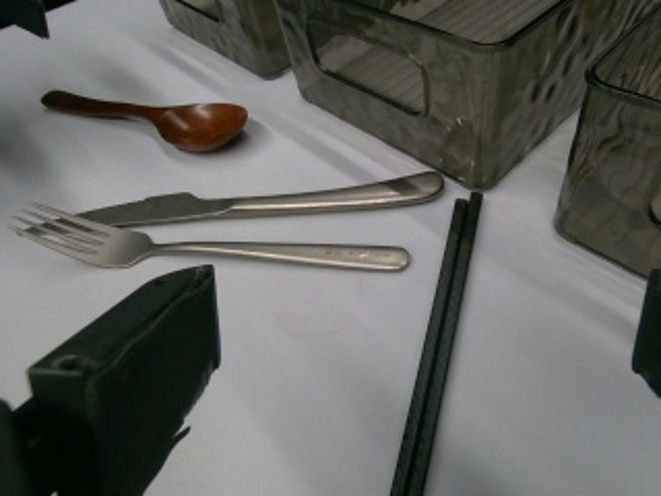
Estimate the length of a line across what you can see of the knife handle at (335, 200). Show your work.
True span ≈ 11.5 cm
Edges: (220, 216), (443, 185)
Span in the image = √((443 - 220)² + (216 - 185)²) = 225 px
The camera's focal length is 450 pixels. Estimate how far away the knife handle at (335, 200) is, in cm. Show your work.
Depth = focal length × true span / span in the image = 450 × 11.5 / 225 = 23.0 cm
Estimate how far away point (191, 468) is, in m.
0.159
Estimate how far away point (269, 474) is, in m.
0.154
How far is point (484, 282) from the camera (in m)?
0.190
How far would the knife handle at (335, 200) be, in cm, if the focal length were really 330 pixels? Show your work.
Depth = focal length × true span / span in the image = 330 × 11.5 / 225 = 16.9 cm
